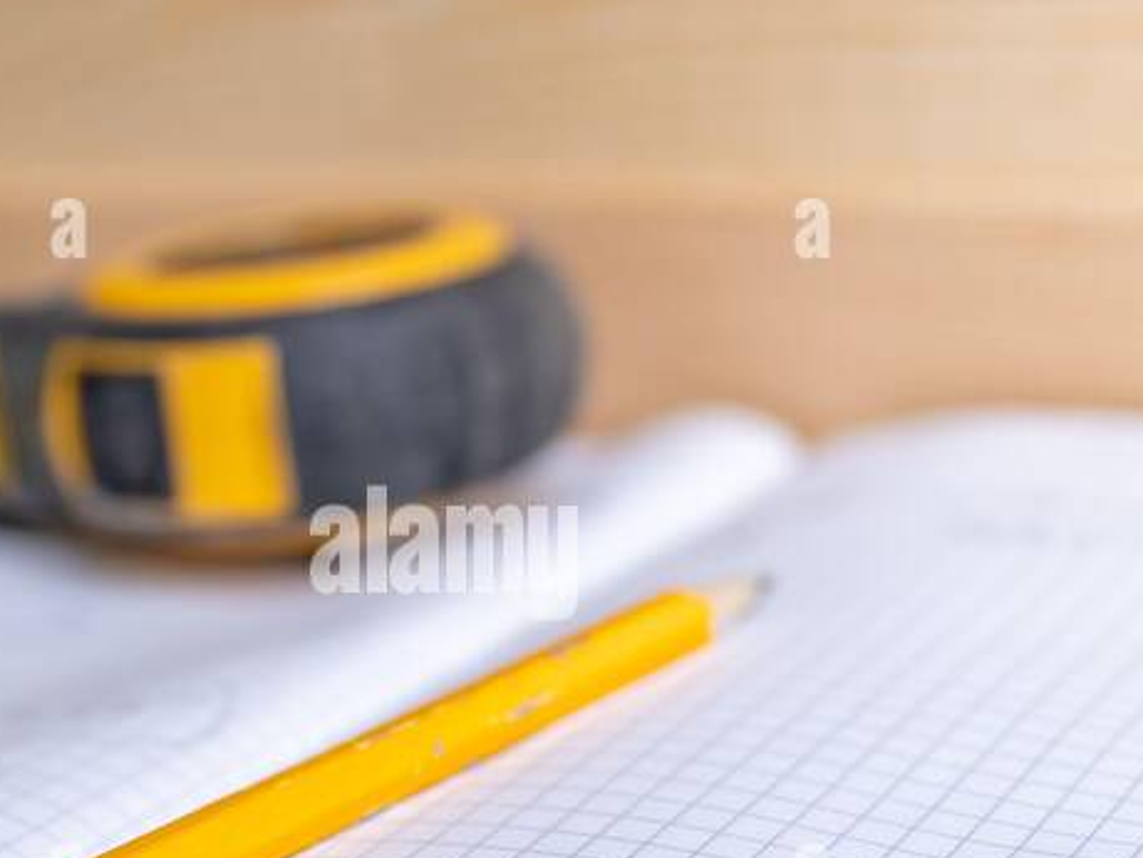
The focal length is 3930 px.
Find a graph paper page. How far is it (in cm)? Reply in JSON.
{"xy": [1119, 849], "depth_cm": 37.0}
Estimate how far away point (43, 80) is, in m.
0.589
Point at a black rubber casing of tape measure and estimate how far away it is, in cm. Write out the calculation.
Location: (283, 383)
Opposite edges: (6, 427), (573, 338)
Apparent size = √((573 − 6)² + (427 − 338)²) = 574 px
Actual size ≈ 6.9 cm
Distance from the camera = focal length × actual size / apparent size = 3930 × 6.9 / 574 = 47.2 cm
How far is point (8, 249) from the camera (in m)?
0.597
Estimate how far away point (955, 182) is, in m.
0.519
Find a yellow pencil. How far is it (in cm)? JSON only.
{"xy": [306, 804], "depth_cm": 38.3}
